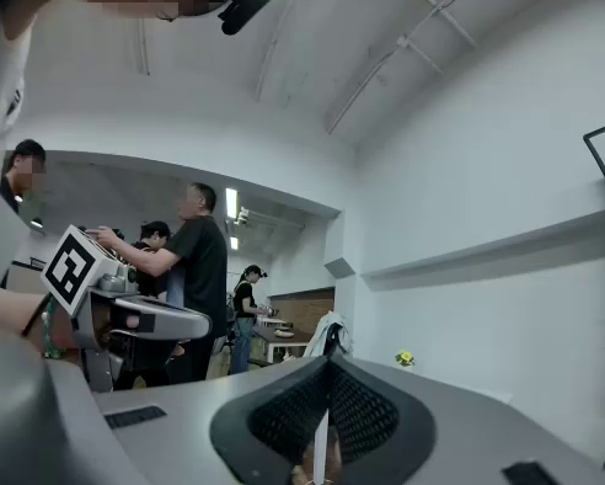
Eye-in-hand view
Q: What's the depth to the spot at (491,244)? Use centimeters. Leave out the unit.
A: 63.9
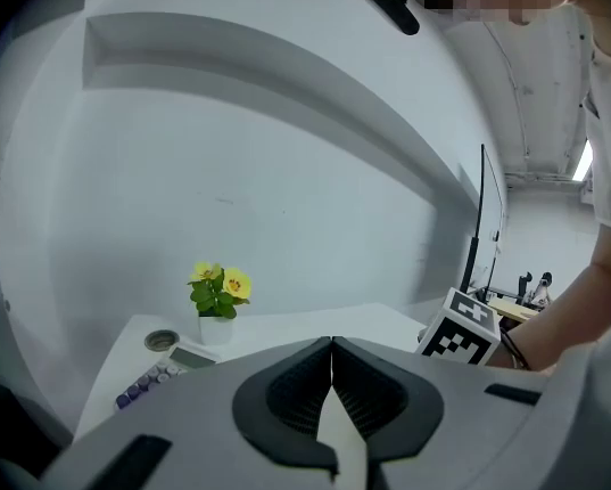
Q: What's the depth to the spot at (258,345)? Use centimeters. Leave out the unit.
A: 31.8
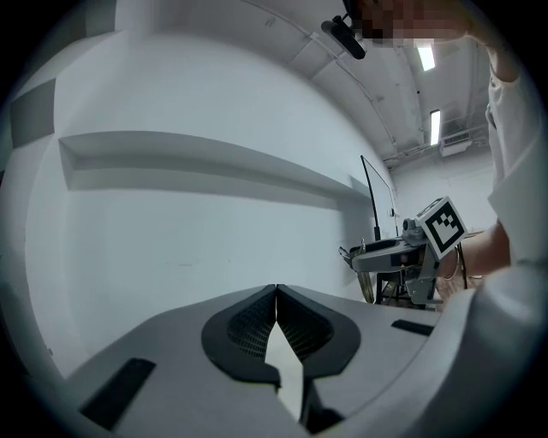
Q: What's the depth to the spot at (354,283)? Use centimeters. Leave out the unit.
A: 107.9
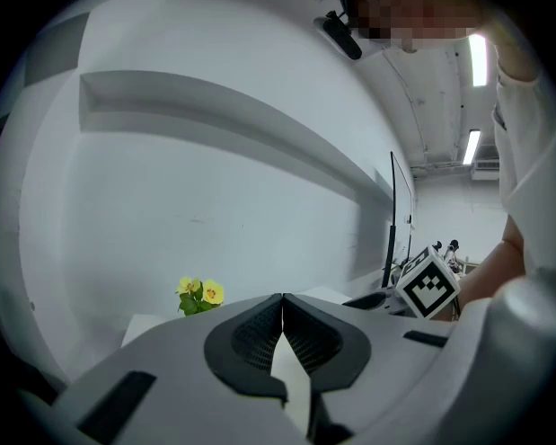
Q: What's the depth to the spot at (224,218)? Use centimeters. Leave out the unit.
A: 50.9
